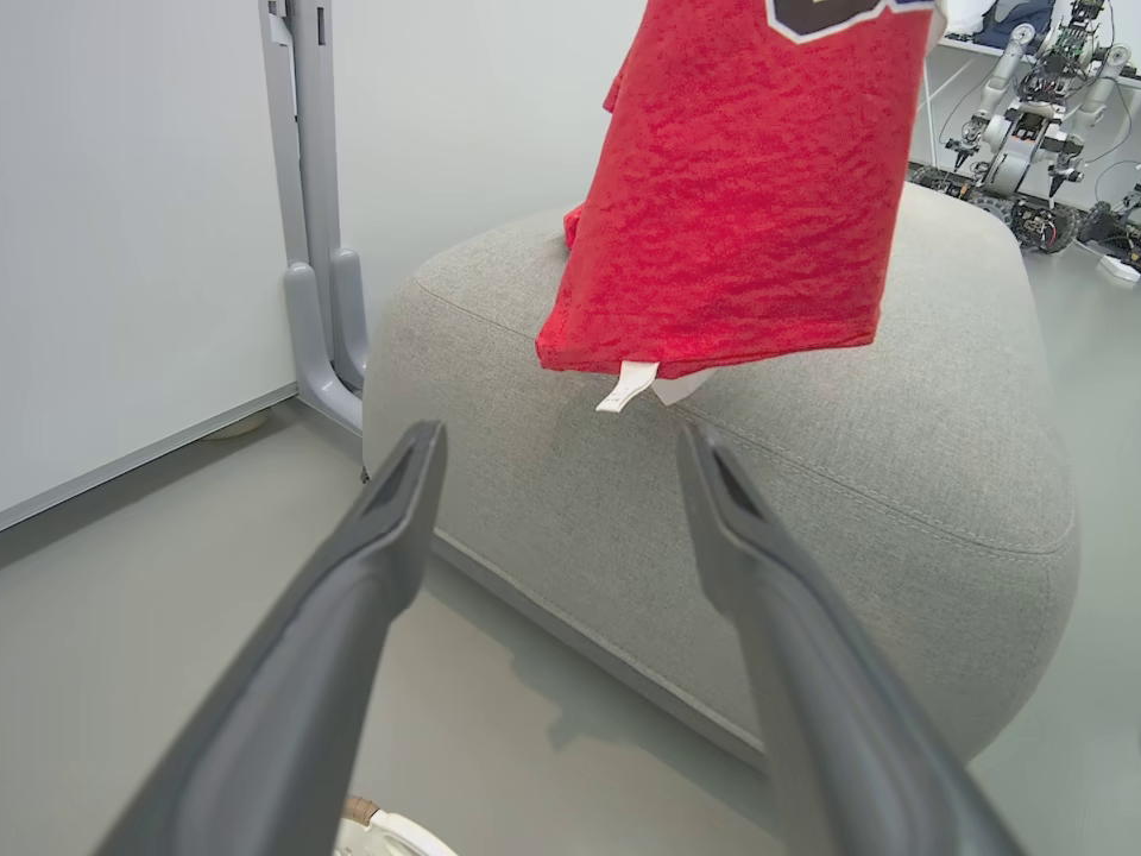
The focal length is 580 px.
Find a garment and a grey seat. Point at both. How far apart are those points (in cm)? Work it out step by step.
Garment: at (725, 271), depth ≈ 25.2 cm
Grey seat: at (894, 432), depth ≈ 36.2 cm
Offset in the image plane ≈ 15.7 cm
Depth offset = 36.2 - 25.2 = 11.0 cm
Distance = sqrt(offset in the image plane^2 + depth offset^2) = sqrt(15.7^2 + 11.0^2) = 19.2 cm
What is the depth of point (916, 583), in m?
0.33
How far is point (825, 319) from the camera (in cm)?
24.9
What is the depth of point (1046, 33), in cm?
176.3
